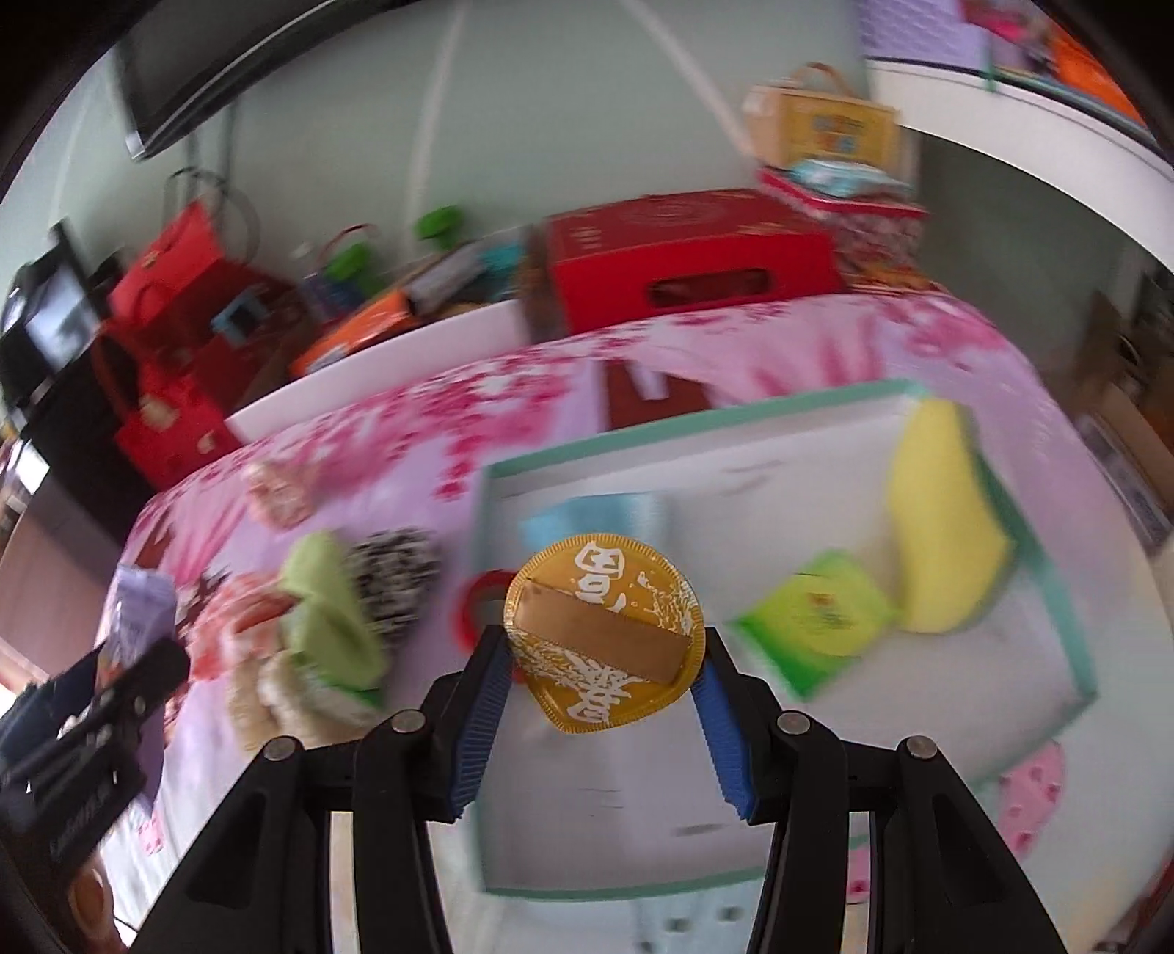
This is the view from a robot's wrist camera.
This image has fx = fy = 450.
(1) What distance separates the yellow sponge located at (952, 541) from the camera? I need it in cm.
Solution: 13.4 centimetres
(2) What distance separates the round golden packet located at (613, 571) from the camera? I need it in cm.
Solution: 10.5 centimetres
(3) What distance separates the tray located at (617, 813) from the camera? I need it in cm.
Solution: 16.4 centimetres
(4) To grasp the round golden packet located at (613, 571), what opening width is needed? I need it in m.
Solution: 0.046 metres
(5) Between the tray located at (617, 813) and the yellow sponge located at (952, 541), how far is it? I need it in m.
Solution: 0.176 metres
